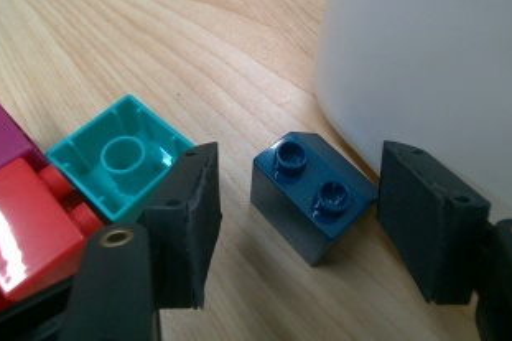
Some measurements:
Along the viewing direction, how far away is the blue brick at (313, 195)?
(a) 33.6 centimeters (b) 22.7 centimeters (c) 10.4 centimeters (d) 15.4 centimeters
(c)
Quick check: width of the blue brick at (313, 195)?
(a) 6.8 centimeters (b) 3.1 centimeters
(b)
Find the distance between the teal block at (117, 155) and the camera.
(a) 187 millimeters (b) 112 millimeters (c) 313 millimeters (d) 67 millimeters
(b)
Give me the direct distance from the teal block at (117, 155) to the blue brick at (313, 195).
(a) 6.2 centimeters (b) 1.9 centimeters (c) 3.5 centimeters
(a)
